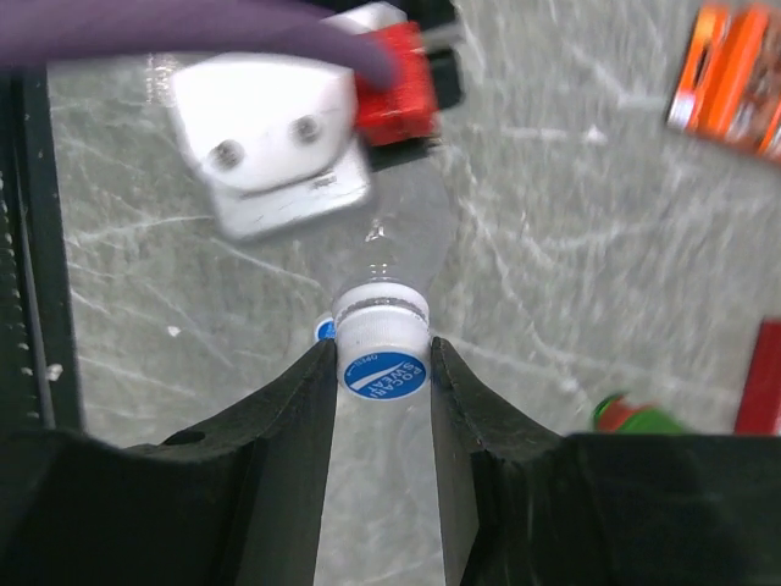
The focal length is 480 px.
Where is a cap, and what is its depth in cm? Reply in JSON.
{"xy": [383, 336], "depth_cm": 13.8}
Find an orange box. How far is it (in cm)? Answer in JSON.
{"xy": [727, 94], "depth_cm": 39.6}
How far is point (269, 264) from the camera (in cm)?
38.3
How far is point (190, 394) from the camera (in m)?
0.398
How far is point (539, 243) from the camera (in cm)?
42.4
